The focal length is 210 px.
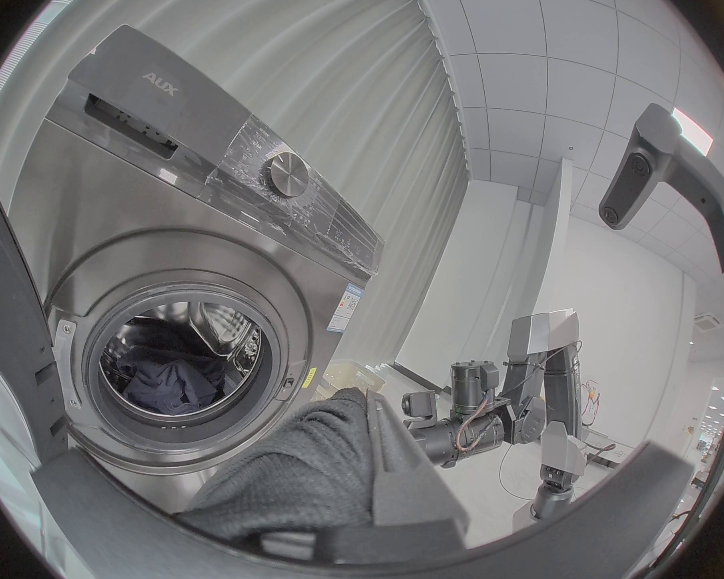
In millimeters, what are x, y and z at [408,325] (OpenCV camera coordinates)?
(567, 443, 2495)

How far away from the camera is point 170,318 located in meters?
0.398

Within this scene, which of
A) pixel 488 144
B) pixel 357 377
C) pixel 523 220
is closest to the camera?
pixel 357 377

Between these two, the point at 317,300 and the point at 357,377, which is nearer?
the point at 317,300

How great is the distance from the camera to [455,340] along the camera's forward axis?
2344mm

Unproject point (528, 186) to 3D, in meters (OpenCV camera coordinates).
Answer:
(2.182, -1.329, 2.084)

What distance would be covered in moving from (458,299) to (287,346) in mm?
2431

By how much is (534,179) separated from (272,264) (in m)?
3.097

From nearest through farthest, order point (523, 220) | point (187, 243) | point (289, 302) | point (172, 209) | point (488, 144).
point (172, 209), point (187, 243), point (289, 302), point (488, 144), point (523, 220)

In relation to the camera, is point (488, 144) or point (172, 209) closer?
point (172, 209)

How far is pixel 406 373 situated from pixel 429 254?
1.481 m

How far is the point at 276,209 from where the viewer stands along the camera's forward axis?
24.5 cm

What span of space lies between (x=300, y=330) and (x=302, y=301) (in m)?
0.063

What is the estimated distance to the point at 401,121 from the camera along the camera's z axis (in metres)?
1.078

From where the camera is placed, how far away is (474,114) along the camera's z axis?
158.0cm

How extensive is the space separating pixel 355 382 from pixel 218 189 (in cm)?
107.9

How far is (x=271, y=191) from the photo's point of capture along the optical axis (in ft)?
0.752

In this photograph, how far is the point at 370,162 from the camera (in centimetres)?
102.2

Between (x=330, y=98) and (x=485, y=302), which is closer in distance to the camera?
(x=330, y=98)

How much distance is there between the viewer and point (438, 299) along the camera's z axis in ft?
8.230

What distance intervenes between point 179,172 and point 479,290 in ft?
8.903

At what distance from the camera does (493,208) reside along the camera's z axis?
93.94 inches

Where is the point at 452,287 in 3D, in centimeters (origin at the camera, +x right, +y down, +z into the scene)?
(111.8, -2.0, 246.4)
